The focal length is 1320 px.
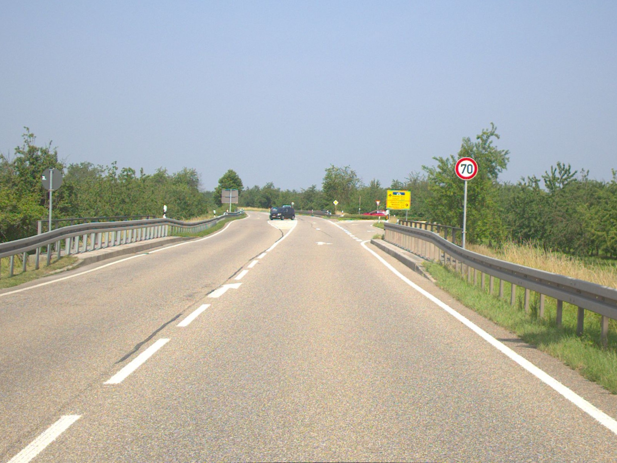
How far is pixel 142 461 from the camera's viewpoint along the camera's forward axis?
26.4ft

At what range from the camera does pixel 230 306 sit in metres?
21.0

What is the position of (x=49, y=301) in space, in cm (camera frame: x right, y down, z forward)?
(-425, 114, 2180)

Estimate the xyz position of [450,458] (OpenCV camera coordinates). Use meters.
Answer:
(0.88, 1.40, 8.20)

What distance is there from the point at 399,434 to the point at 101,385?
336 centimetres

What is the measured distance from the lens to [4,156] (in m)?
74.5

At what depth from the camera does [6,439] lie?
28.7ft

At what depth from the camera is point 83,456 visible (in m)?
8.14

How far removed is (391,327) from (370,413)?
7.55m

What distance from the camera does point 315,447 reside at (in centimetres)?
852

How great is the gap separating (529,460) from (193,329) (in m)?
9.29

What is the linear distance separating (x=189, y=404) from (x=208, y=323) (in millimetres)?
7436

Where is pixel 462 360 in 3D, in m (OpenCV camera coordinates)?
(1.61, 1.34, 13.77)

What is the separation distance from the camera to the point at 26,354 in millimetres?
13825

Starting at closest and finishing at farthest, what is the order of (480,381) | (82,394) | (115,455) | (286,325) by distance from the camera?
(115,455) → (82,394) → (480,381) → (286,325)

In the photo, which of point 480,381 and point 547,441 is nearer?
point 547,441

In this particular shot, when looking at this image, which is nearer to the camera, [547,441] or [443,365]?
[547,441]

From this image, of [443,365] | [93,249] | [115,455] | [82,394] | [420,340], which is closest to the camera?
[115,455]

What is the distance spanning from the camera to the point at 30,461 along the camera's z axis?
795cm

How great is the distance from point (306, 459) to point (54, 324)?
9781mm

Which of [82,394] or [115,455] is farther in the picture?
[82,394]

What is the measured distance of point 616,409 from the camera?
10.3 meters

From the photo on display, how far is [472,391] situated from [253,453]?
11.3 feet
